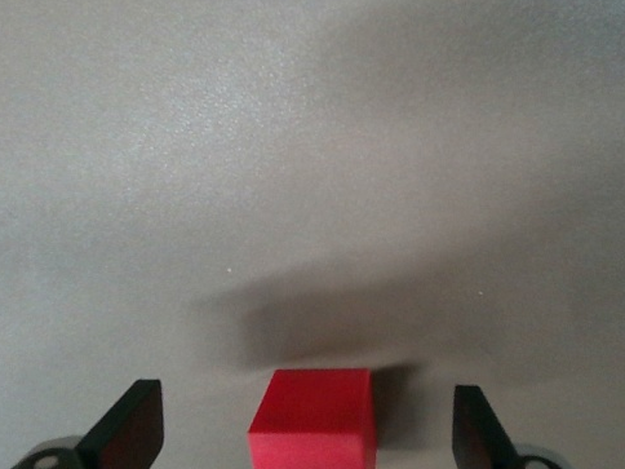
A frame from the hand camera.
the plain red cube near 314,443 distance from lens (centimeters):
15.3
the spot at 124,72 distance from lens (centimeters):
16.3
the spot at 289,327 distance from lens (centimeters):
17.8
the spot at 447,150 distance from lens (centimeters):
15.0
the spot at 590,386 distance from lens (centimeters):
16.2
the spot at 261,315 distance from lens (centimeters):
17.9
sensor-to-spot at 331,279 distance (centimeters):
17.0
